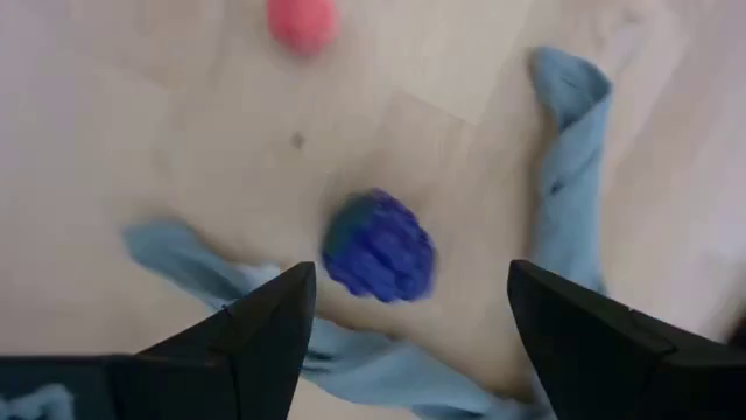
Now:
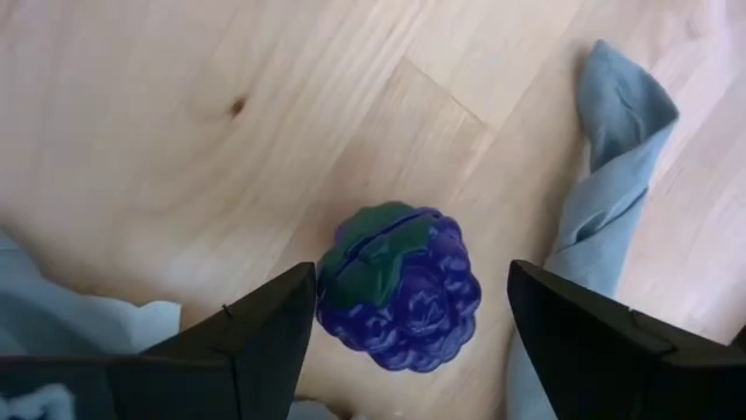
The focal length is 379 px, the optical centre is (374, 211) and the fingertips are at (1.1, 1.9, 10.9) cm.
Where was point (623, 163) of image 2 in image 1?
[572, 133]
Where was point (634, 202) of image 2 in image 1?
[589, 161]
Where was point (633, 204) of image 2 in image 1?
[588, 162]
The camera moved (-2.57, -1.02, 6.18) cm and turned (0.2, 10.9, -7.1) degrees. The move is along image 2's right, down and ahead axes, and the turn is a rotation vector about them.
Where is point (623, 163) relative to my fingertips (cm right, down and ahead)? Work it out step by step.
Same point in image 1: (572, 133)
Lens distortion: small
Without the rotation = (572, 133) rotated by (-0.2, -10.9, 7.1) degrees = (495, 159)
Shift in x = 495 - 623 = -128 px
Pixels from centre = 495 - 374 = 121 px
Depth = (focal length * move right - pixels from centre * move ahead) / shift = (379 * (-2.57) - 121 * 6.18) / (-128) = (-974.03 - 747.78) / (-128) = -1721.81 / (-128) = 13.5 cm
Right of the camera = (x - centre x) * depth / focal length = (623 - 374) * 13.5 / 379 = 8.9 cm
Down from the camera = (y - centre y) * depth / focal length = (163 - 211) * 13.5 / 379 = -1.7 cm
Offset = (right, down, depth) - fingertips = (8.9, -1.7, 13.5) - (1.1, 1.9, 10.9) = (7.8, -3.6, 2.6) cm
If I closed now, would that point be between the fingertips? no
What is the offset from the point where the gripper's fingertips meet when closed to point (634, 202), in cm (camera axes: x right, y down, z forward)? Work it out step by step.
Same point in image 1: (589, 161)
Lens distortion: small
Without the rotation = (589, 161) rotated by (-0.2, -10.9, 7.1) degrees = (506, 187)
Shift in x = 506 - 634 = -128 px
Pixels from centre = 506 - 374 = 132 px
Depth = (focal length * move right - pixels from centre * move ahead) / shift = (379 * (-2.57) - 132 * 6.18) / (-128) = (-974.03 - 815.76) / (-128) = -1789.79 / (-128) = 14.0 cm
Right of the camera = (x - centre x) * depth / focal length = (634 - 374) * 14.0 / 379 = 9.6 cm
Down from the camera = (y - centre y) * depth / focal length = (202 - 211) * 14.0 / 379 = -0.3 cm
Offset = (right, down, depth) - fingertips = (9.6, -0.3, 14.0) - (1.1, 1.9, 10.9) = (8.5, -2.2, 3.1) cm
If I closed now, would that point be between the fingertips? no
